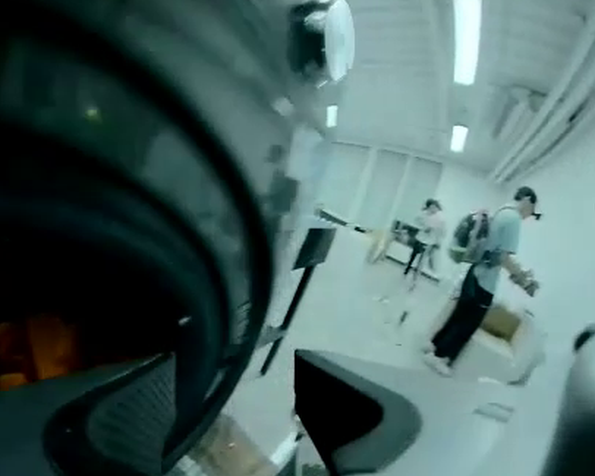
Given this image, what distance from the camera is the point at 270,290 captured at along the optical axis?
0.712ft

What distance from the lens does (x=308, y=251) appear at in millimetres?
749

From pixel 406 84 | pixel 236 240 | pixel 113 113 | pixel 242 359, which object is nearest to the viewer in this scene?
pixel 113 113

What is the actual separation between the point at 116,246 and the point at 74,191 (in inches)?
1.35

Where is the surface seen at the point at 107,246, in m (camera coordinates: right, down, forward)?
(-0.086, 0.003, 0.078)

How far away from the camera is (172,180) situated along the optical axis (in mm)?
91

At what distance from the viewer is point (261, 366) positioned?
115.3 cm

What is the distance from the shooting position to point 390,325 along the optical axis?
224.3 cm

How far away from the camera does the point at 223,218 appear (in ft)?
0.43

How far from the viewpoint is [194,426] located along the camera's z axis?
0.23m

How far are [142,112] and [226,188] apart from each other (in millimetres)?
61

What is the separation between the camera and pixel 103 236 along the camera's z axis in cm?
7.3

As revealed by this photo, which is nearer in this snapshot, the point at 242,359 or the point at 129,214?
the point at 129,214

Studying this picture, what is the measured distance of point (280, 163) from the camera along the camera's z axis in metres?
0.15

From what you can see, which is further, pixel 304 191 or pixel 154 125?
pixel 304 191

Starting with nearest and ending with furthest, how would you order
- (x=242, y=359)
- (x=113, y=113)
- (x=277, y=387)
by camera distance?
1. (x=113, y=113)
2. (x=242, y=359)
3. (x=277, y=387)

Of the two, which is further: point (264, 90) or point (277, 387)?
point (277, 387)

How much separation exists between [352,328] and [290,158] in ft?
6.79

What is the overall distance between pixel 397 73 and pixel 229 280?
3.75 metres

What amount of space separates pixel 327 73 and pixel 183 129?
0.13m

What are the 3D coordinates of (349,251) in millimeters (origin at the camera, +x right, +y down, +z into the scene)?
(740, 183, 3207)

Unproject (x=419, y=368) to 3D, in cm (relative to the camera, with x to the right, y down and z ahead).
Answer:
(108.0, 106.1, 167.9)

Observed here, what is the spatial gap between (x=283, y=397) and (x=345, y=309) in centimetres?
138.2
